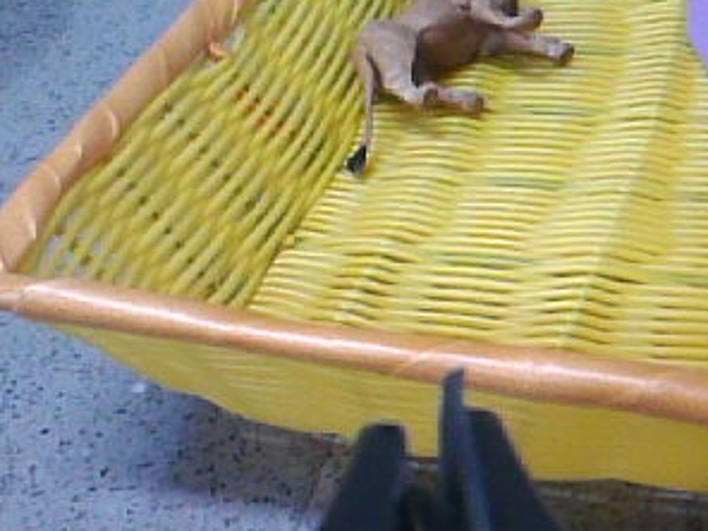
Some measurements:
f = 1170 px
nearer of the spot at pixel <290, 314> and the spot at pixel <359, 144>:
The spot at pixel <290, 314>.
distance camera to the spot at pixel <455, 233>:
0.375m.
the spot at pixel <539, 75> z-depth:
0.446m.
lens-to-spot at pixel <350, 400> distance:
0.273m.
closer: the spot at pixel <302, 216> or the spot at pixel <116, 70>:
The spot at pixel <302, 216>.
